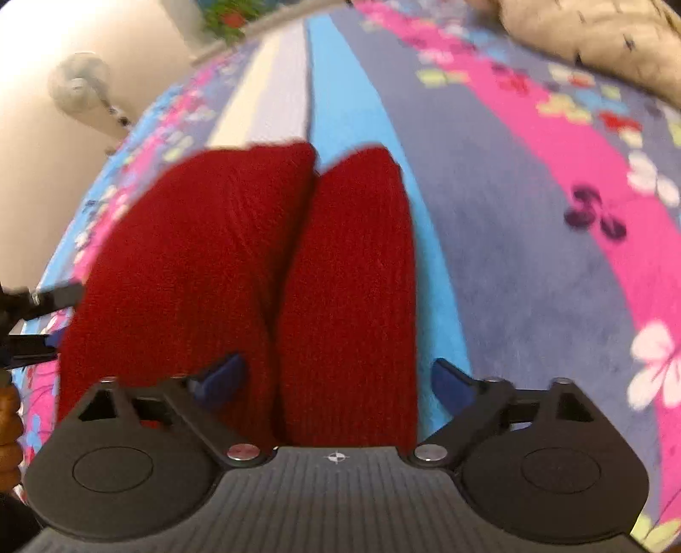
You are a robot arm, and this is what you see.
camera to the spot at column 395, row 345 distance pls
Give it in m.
0.149
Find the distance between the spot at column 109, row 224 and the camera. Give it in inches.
20.5
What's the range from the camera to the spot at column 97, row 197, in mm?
686
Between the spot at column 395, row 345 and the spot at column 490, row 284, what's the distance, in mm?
95
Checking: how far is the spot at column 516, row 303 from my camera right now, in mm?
184
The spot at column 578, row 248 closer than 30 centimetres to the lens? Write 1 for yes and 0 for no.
1
